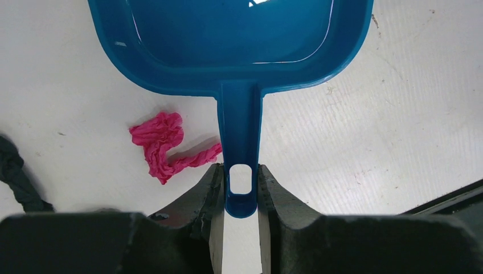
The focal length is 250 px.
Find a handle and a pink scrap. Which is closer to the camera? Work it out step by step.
Handle: at (240, 97), depth ≈ 10.9 cm
Pink scrap: at (158, 134), depth ≈ 24.1 cm
Depths: 10.9 < 24.1
Answer: handle
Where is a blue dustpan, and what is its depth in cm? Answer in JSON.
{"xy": [233, 51], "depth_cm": 12.3}
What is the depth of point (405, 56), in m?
0.242
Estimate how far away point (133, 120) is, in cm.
24.2
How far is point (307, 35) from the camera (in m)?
0.122
